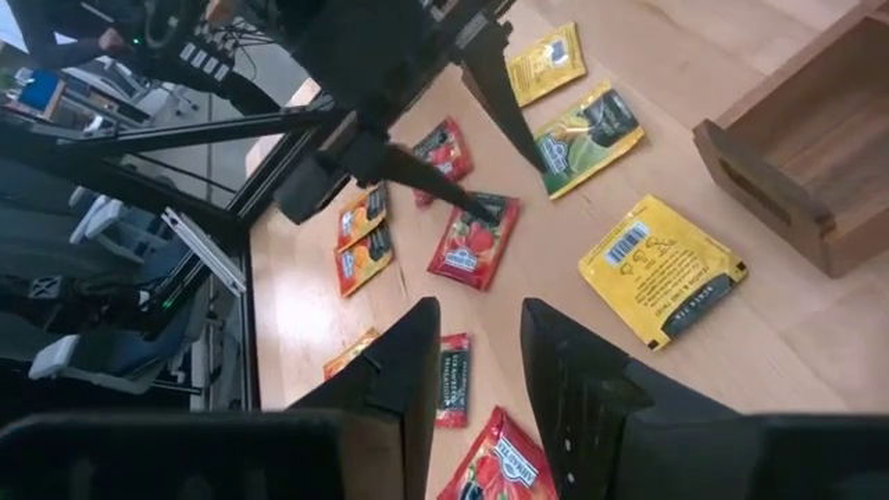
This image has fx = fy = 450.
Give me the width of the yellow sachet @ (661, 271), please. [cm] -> 6 centimetres.
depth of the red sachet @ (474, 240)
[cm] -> 36 centimetres.
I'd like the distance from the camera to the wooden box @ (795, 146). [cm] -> 23 centimetres.
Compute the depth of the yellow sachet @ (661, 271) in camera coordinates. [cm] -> 25 centimetres.
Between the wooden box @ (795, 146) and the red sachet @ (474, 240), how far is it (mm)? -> 207 millimetres.
